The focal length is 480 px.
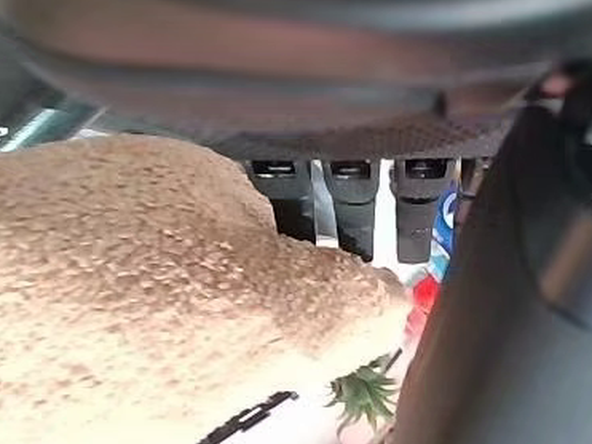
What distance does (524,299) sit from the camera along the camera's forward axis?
57 mm

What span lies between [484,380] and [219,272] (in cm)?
6.0

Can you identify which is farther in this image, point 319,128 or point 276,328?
point 276,328

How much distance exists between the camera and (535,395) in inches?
2.31

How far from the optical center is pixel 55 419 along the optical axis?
0.311 feet

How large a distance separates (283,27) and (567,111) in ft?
0.112

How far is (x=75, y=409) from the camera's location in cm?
9.5

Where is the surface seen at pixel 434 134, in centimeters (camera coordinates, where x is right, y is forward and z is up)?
(2.2, 7.6, 1.4)

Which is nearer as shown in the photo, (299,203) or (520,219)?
(520,219)

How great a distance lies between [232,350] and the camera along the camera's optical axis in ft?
0.349

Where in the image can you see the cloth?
[78, 315]

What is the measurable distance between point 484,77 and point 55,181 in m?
0.079

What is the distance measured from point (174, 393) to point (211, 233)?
34mm

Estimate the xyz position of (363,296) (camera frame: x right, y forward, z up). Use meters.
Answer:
(0.020, 0.140, -0.022)

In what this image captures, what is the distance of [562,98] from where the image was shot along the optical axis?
5.7cm

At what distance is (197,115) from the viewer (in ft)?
0.233

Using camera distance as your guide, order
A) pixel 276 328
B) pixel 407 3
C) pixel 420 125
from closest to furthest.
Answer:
pixel 407 3 → pixel 420 125 → pixel 276 328

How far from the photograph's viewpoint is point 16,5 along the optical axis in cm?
5.7
